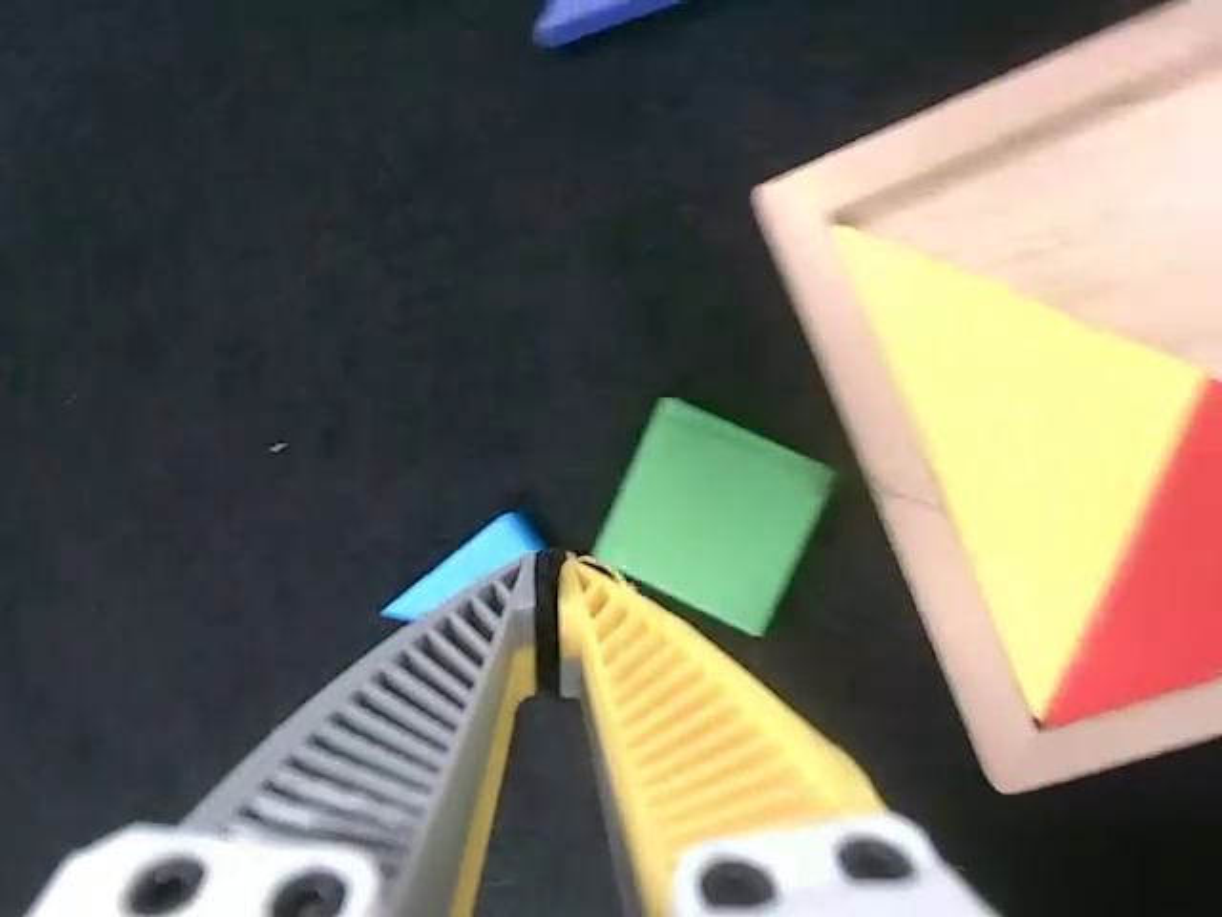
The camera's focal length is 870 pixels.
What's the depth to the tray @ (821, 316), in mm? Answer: 164 millimetres
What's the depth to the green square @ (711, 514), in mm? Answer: 165 millimetres
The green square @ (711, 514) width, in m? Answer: 0.036 metres
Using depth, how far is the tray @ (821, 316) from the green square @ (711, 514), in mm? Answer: 43 millimetres
